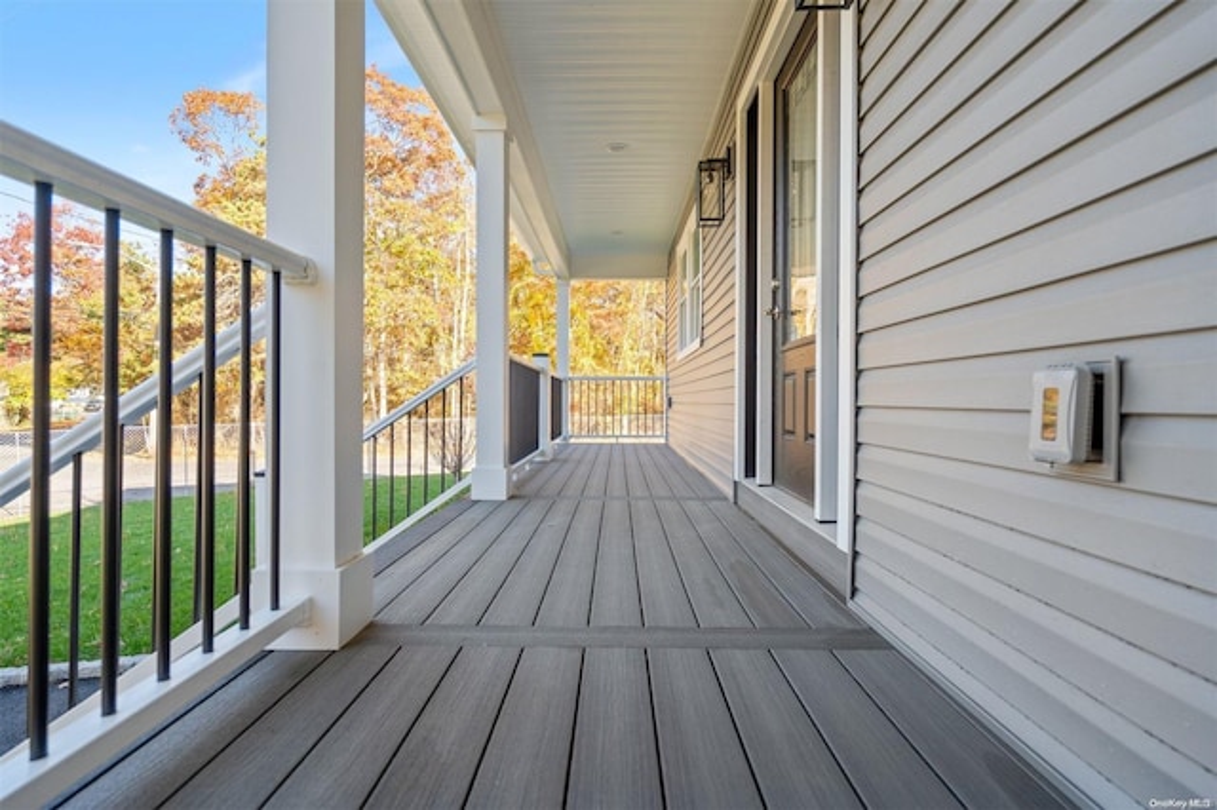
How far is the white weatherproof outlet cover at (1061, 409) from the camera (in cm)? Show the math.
Opposite edges: (1064, 365), (1059, 464)
Physical span ≈ 15.3 cm
Apparent span = √((1064 - 1059)² + (464 - 365)²) = 99 px
Focal length ≈ 600 px
Depth = focal length × physical span / apparent span = 600 × 15.3 / 99 = 92.7 cm
